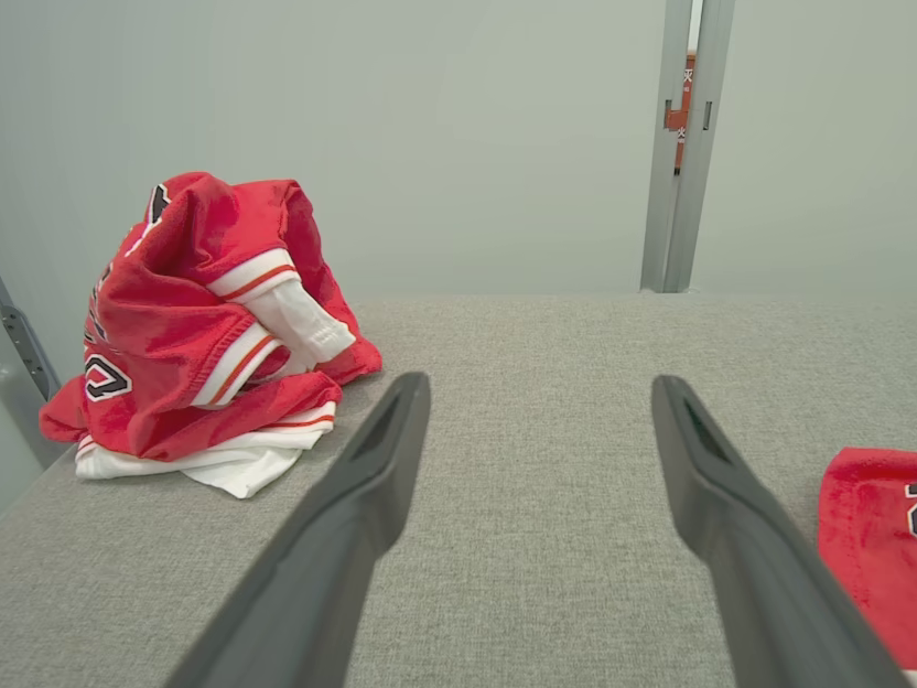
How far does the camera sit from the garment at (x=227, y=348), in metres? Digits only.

0.269

